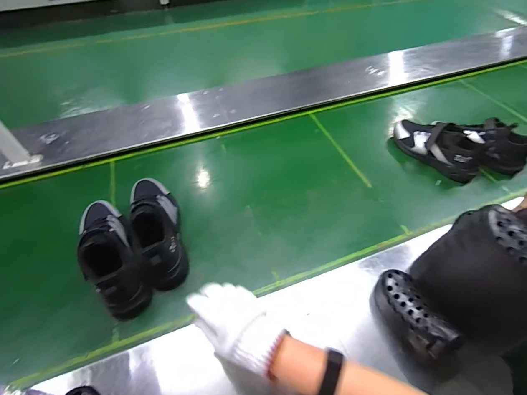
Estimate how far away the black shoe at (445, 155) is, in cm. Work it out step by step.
Edges: (396, 122), (479, 168)
Actual size parallel to the image plane ~ 26.9 cm
Apparent size = sqrt((479 - 396)**2 + (168 - 122)**2) = 95 px
Focal length ~ 270 px
Distance = focal length * actual size / apparent size = 270 * 26.9 / 95 = 76.5 cm
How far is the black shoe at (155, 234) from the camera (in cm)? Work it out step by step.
Edges: (147, 178), (168, 290)
Actual size parallel to the image plane ~ 25.2 cm
Apparent size = sqrt((168 - 147)**2 + (290 - 178)**2) = 114 px
Distance = focal length * actual size / apparent size = 270 * 25.2 / 114 = 59.7 cm
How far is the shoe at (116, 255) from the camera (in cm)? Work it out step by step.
Edges: (88, 204), (134, 318)
Actual size parallel to the image plane ~ 25.0 cm
Apparent size = sqrt((134 - 88)**2 + (318 - 204)**2) = 123 px
Distance = focal length * actual size / apparent size = 270 * 25.0 / 123 = 54.9 cm
